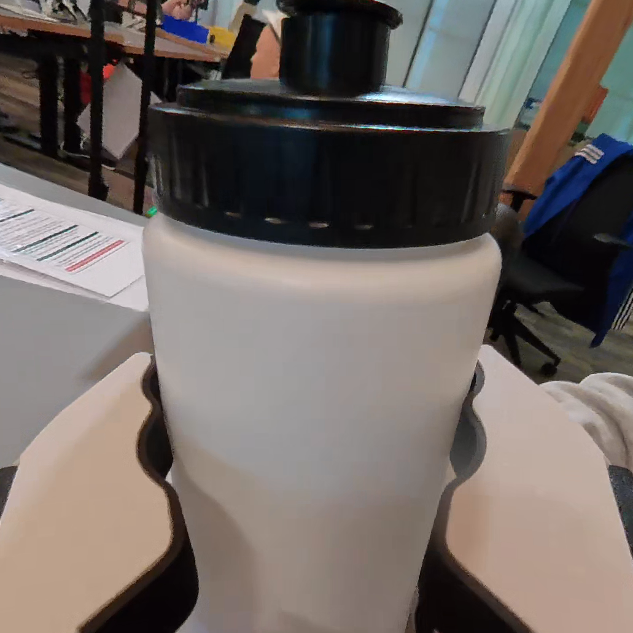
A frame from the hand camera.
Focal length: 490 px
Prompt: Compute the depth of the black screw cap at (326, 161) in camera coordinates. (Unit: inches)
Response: The camera is 2.9 inches from the black screw cap at (326, 161).

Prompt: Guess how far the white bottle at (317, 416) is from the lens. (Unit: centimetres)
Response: I'd estimate 8.5 centimetres.

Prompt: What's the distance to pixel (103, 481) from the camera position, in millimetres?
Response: Somewhere near 81 millimetres.

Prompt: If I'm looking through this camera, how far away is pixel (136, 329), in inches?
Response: 18.4 inches or so.

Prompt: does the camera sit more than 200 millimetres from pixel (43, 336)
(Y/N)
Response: Y

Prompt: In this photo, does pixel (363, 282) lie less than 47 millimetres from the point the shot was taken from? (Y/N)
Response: N

